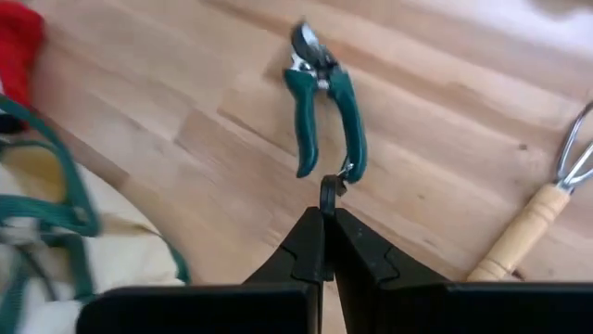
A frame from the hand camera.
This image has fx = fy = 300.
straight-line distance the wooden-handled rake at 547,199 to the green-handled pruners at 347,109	6.1 in
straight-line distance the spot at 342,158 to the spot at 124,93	9.1 in
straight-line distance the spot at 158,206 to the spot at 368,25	9.8 in
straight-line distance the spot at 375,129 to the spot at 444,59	3.3 in
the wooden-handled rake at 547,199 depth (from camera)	8.2 in
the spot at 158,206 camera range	10.5 in
